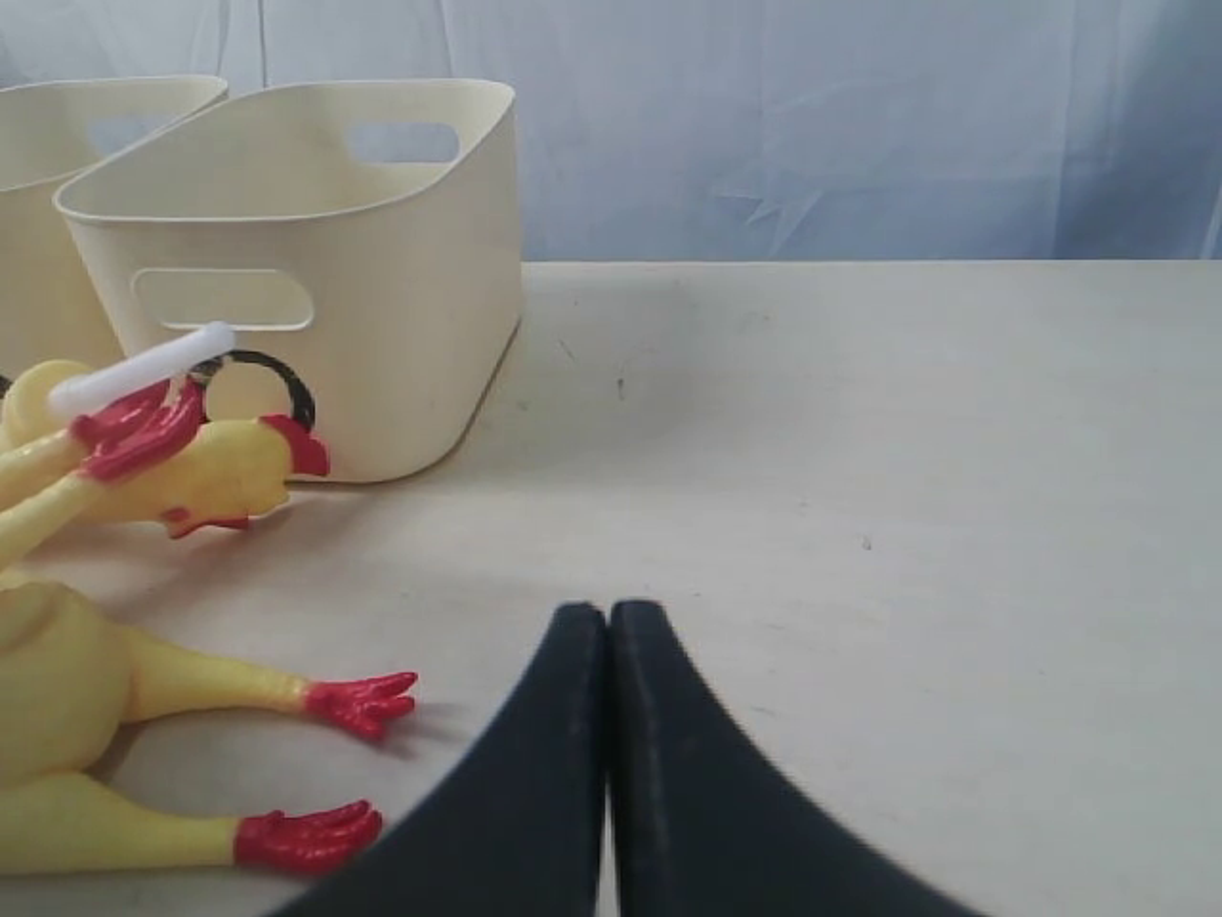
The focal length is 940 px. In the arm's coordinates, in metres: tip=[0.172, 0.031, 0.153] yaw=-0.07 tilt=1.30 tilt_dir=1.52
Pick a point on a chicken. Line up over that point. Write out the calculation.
Chicken: pixel (83, 673)
Going straight down, the gripper lands: below the picture
Offset right in the picture ≈ -0.174 m
Offset up in the picture ≈ 0.124 m
Picture right, in the arm's axes = (cos(yaw), sin(yaw)) = (cos(-0.07), sin(-0.07)) = (0.998, -0.070)
Picture up, in the arm's axes = (-sin(yaw), cos(yaw)) = (0.070, 0.998)
Move = offset right · picture right + offset up · picture up = -0.174 · (0.998, -0.070) + 0.124 · (0.070, 0.998) = (-0.165, 0.136) m
New position = tip + move = (0.172, 0.031) + (-0.165, 0.136) = (0.007, 0.167) m
Distance to move = √((-0.165)² + 0.136²) = 0.214 m
Lined up to begin with (within 0.02 m)? 0.214 ≥ 0.02, so no
